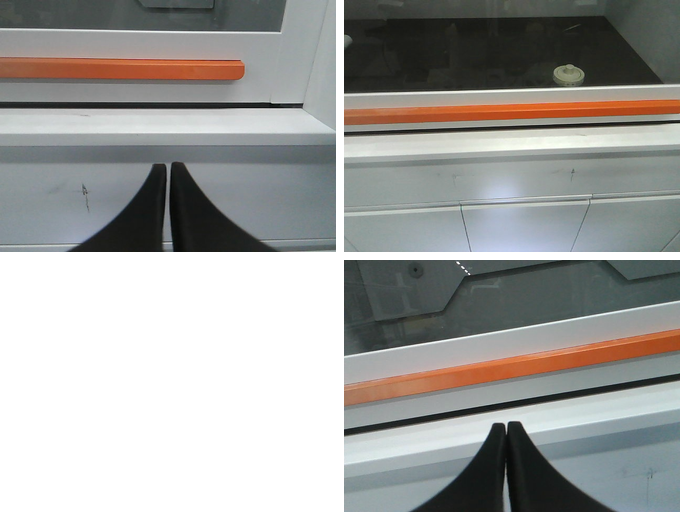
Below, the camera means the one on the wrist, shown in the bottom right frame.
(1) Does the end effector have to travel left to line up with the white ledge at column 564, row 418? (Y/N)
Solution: N
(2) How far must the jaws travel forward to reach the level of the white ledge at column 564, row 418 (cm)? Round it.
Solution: Depth-wise, along the approach, the white ledge at column 564, row 418 lies in front of the fingers by 17cm.
